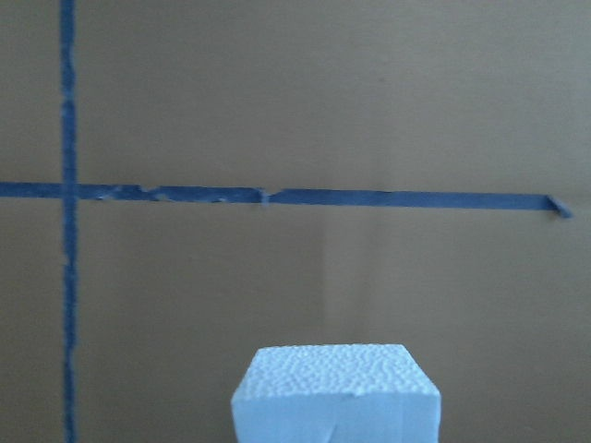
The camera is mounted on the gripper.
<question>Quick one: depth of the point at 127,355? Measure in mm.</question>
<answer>The point at 127,355 sits about 278 mm away.</answer>
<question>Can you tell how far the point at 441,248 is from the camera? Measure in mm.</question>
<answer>270 mm, roughly.</answer>
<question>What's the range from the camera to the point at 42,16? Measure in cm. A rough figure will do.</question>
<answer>Roughly 28 cm.</answer>
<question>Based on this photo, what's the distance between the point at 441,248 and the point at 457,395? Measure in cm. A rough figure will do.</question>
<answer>The distance is about 9 cm.</answer>
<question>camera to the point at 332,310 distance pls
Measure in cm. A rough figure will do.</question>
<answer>Somewhere near 27 cm.</answer>
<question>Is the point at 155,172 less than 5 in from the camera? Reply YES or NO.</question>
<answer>NO</answer>
